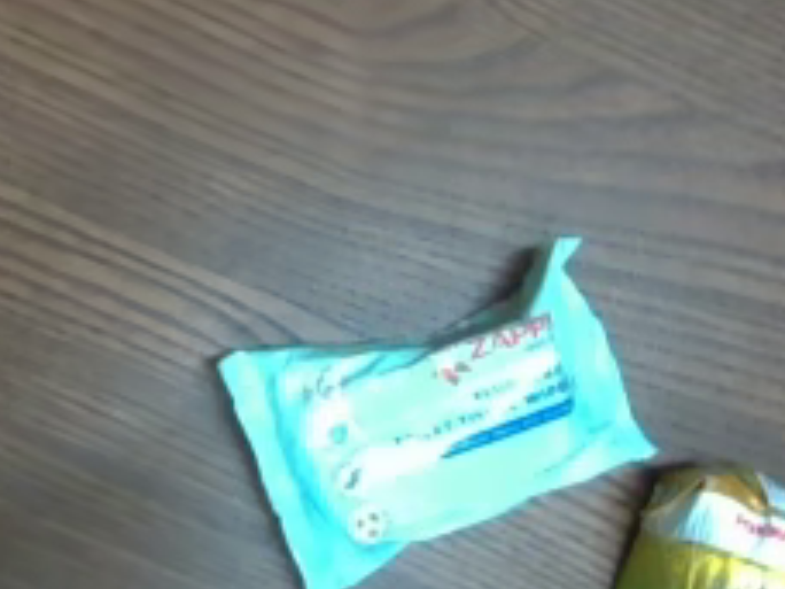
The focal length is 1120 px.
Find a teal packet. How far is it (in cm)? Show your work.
Pixel: (411, 439)
Opposite edges: (266, 484), (610, 354)
Apparent size = √((610 - 266)² + (484 - 354)²) = 368 px
Real size ≈ 12.3 cm
Depth = focal length · real size / apparent size = 1120 · 12.3 / 368 = 37.4 cm
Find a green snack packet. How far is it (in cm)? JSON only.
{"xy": [738, 552], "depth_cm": 34.1}
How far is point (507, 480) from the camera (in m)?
0.357
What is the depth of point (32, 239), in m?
0.372
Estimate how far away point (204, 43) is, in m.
0.381
